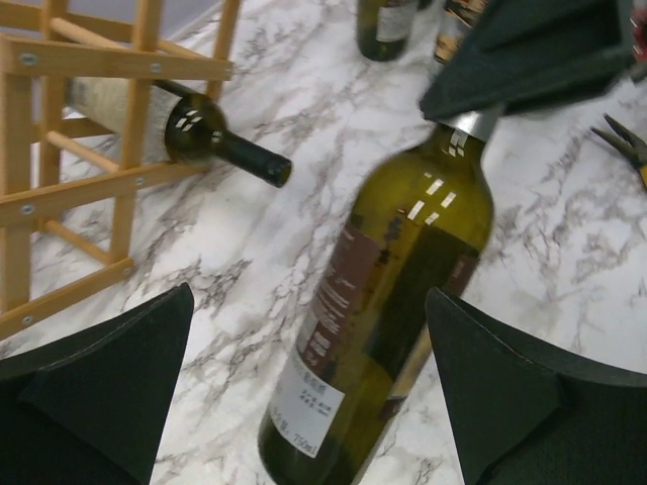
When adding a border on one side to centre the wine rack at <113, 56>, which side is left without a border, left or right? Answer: Right.
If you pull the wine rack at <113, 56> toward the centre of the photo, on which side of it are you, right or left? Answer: Right.
